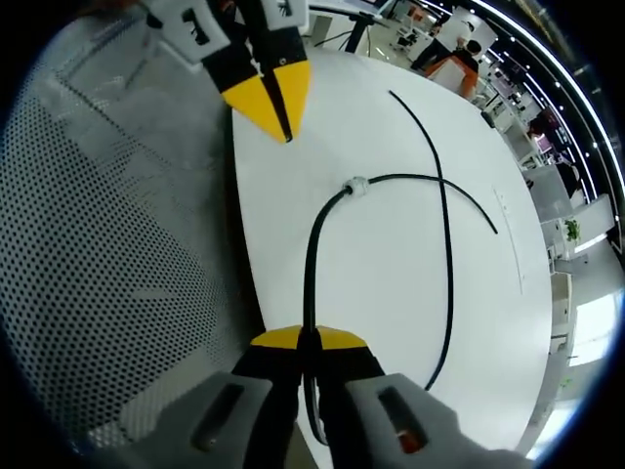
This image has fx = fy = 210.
Input: Any idea how far the surface at column 405, row 145 is from the surface at column 233, row 234, in mm? A rough figure will do. Tell me briefly.
Output: Somewhere around 289 millimeters.
Input: Now find how far the surface at column 368, row 152 is from the surface at column 367, row 191. Give it in mm. A rough figure will do. Tell me briefly.
Output: Somewhere around 66 millimeters.
Input: The surface at column 367, row 191 — depth, in mm? A rough figure will do. Tell me briefly.
Output: Close to 235 millimeters.
Input: Estimate, in the real 3D scene, the distance from the surface at column 332, row 247 to the surface at column 457, row 293. Give it in mm. A rough figure will do. Tell me briefly.
Output: About 199 millimeters apart.
